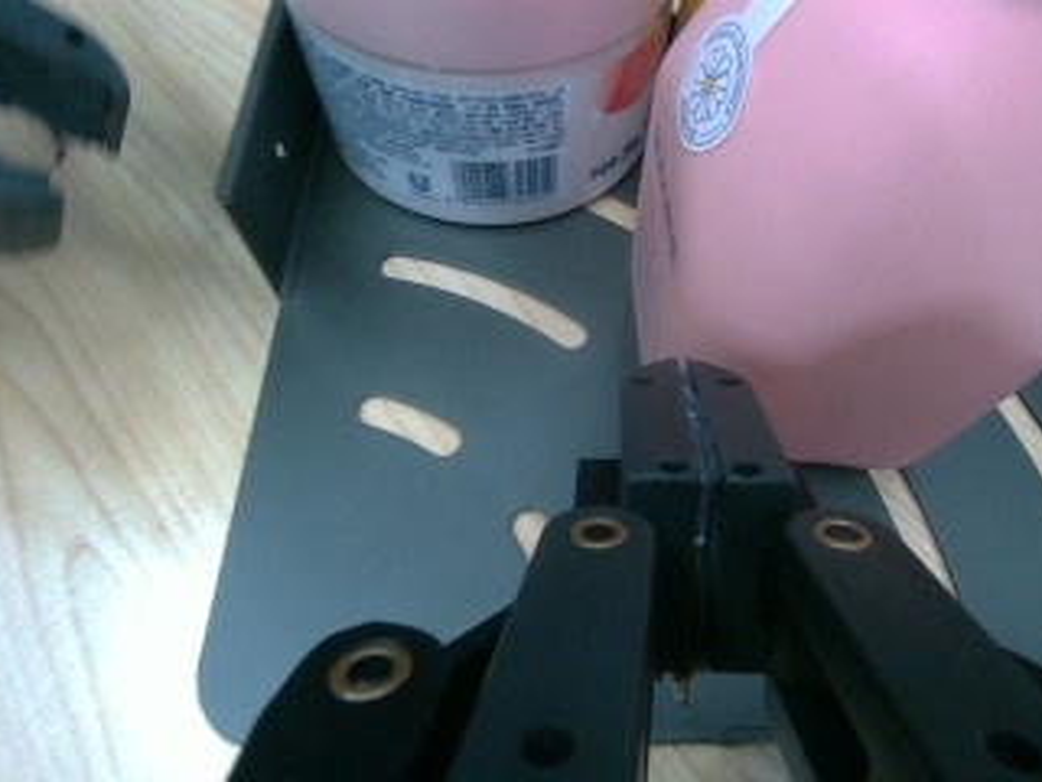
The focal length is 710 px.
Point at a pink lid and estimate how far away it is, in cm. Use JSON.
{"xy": [434, 34], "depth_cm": 13.4}
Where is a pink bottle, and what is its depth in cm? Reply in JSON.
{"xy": [900, 141], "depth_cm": 7.8}
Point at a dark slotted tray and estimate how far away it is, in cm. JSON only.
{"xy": [372, 539], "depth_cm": 15.0}
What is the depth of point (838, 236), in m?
0.086
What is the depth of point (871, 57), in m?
0.077
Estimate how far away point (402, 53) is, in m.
0.139
